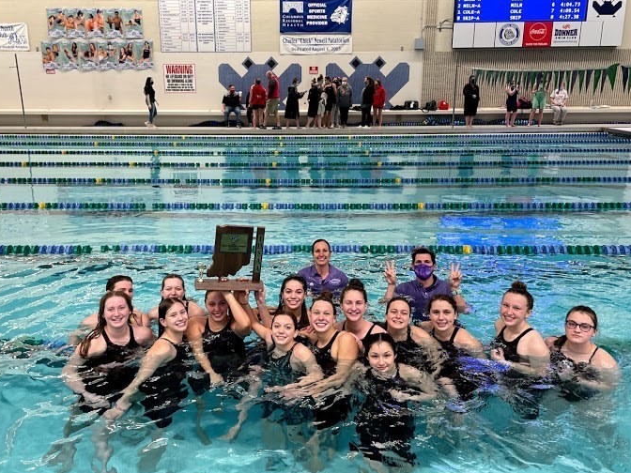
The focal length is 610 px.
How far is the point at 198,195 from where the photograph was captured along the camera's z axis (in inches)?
319

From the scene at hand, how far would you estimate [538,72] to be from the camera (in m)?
14.6

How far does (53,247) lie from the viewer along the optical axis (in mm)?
5681

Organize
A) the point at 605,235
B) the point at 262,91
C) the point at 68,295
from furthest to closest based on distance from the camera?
1. the point at 262,91
2. the point at 605,235
3. the point at 68,295

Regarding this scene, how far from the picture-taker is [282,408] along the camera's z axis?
3053 mm

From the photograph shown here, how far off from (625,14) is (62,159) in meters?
14.4

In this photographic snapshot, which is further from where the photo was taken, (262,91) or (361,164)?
(262,91)

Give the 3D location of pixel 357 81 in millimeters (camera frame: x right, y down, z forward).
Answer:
(1128, -4213, 16582)

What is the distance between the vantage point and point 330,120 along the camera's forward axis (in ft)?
50.6

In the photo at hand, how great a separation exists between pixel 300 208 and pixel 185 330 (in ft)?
13.1

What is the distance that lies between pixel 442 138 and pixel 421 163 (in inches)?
155

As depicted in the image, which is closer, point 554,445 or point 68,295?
point 554,445

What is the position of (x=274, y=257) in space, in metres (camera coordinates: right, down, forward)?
(-0.39, 0.20, 5.74)

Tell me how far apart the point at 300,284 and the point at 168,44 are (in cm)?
1428

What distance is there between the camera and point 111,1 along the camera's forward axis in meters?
15.8

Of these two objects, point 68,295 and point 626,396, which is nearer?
point 626,396

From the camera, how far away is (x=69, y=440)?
285 centimetres

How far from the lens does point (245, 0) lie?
16.0 m

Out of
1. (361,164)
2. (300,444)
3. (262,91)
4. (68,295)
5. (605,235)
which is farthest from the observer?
(262,91)

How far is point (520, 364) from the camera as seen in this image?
3.34 m

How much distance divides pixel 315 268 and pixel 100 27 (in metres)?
13.9

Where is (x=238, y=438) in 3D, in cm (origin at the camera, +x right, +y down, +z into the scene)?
(-37, 98, 291)

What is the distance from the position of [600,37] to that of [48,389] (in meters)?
16.8
